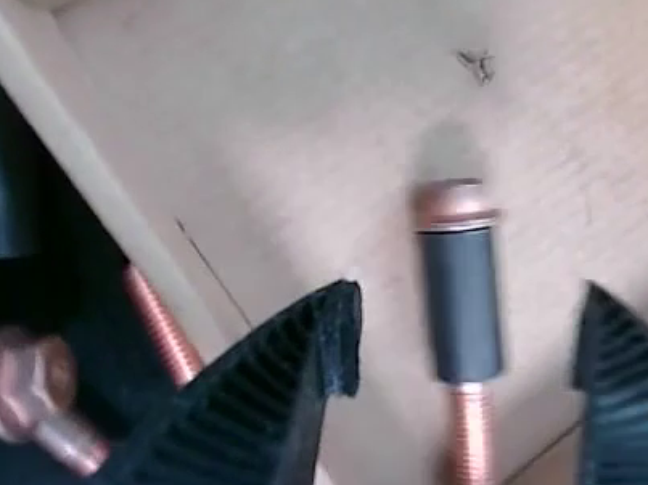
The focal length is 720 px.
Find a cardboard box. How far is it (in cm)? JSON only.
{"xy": [224, 20], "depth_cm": 16.1}
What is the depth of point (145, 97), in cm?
15.7
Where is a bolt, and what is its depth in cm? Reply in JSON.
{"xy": [24, 374], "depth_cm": 13.9}
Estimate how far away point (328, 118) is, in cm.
16.9
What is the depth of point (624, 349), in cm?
10.7
